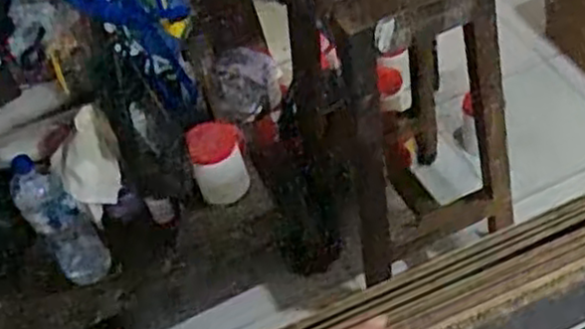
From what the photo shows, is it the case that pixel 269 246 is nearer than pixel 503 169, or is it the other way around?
pixel 503 169

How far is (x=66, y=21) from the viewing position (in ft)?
4.172

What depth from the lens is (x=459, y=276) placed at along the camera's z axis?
28.63 inches

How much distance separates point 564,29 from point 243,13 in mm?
959

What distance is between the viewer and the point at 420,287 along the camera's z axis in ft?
2.387

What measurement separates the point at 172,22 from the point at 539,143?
1189mm

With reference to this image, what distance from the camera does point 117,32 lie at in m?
1.288

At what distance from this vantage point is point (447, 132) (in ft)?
6.581

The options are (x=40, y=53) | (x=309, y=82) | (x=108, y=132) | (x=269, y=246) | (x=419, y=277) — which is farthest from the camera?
(x=309, y=82)

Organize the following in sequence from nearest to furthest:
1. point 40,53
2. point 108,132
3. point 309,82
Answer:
point 40,53, point 108,132, point 309,82

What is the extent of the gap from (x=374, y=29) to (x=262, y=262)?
69.7 centimetres

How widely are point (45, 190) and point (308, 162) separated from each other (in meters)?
0.546

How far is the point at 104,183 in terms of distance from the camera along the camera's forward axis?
152.4 cm

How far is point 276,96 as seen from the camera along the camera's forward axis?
185.7cm

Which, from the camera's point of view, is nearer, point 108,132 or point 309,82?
point 108,132

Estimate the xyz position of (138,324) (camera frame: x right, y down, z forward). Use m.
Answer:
(-0.322, 0.341, 1.635)

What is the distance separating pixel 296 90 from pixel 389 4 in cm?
74.0

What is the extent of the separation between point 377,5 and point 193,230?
25.69 inches

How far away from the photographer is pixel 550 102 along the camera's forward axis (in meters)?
2.019

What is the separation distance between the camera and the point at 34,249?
4.933 ft

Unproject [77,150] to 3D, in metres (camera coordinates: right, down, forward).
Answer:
(-0.410, -0.027, 1.499)

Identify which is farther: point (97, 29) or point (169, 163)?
point (169, 163)

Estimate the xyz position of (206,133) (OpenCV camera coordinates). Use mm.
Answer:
(-165, -61, 1485)
